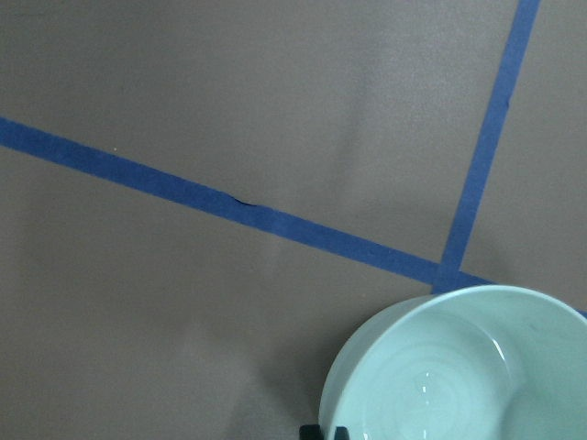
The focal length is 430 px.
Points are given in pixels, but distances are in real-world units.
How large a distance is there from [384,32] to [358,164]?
5.6 cm

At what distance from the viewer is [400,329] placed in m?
0.18

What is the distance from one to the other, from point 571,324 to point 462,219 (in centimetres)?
5.8

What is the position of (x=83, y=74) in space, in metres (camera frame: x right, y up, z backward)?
(-0.080, 0.056, -0.161)

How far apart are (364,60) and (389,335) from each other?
0.12 m

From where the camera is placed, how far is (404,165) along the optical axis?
0.18m

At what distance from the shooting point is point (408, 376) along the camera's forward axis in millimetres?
182

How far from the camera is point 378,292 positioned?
0.18 metres

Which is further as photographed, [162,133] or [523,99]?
[523,99]

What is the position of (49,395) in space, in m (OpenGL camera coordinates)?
(-0.095, -0.068, -0.166)

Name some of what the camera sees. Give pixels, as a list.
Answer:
- water (432, 395)

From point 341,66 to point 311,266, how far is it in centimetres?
8.4

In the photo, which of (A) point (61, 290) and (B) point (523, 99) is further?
(B) point (523, 99)

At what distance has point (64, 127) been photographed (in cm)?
16.1

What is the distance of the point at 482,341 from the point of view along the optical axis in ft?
0.60

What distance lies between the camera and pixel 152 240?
6.63 inches

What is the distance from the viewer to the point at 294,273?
17.8 centimetres
